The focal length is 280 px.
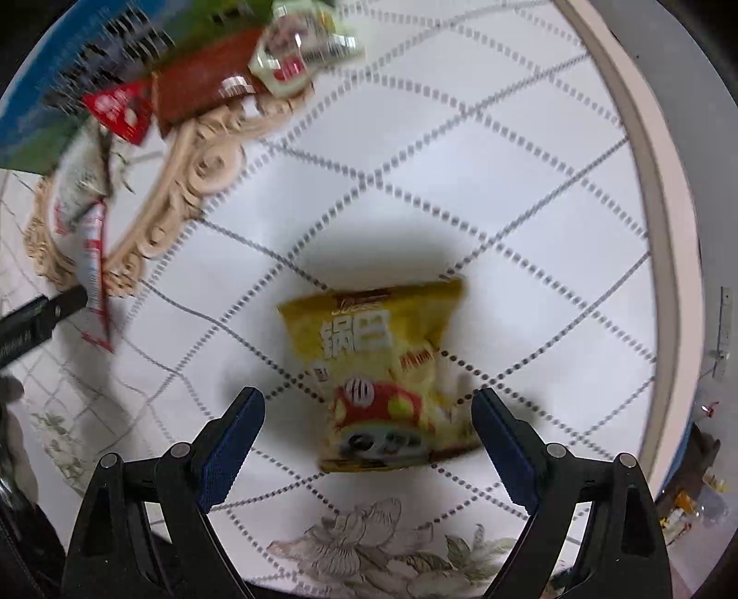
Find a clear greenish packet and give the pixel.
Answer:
[300,50]

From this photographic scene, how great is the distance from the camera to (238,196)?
15.1 centimetres

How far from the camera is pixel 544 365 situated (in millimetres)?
129

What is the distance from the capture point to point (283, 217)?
0.15m

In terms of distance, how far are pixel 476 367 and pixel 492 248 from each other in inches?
2.40

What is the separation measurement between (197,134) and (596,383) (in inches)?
11.64

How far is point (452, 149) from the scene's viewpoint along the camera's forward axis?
12.8 centimetres

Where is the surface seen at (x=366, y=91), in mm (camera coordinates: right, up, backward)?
(-4, 127, -127)

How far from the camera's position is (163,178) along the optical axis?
14.5 centimetres

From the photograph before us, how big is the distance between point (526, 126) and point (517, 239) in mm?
68

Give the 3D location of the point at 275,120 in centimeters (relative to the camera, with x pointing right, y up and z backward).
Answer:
(-6.0, 11.7, -13.8)

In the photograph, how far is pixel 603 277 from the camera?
0.12 meters

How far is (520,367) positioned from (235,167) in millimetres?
202

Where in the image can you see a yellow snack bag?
[382, 373]

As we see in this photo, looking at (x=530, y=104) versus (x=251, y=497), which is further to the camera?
(x=251, y=497)

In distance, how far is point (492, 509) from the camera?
129mm

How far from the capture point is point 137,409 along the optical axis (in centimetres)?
16.7
